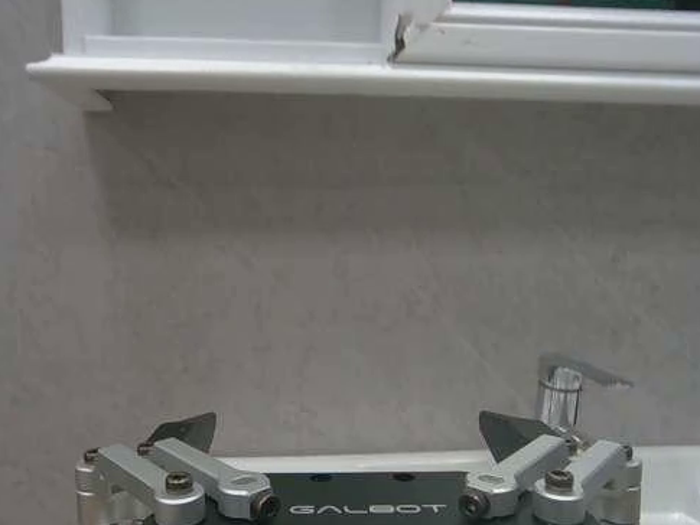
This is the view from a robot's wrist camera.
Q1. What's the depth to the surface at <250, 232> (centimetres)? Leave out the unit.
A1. 59.1

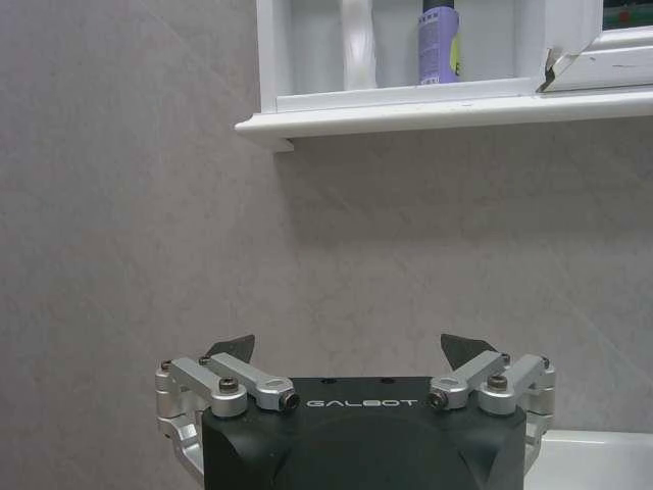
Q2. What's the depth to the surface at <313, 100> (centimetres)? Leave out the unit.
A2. 41.4

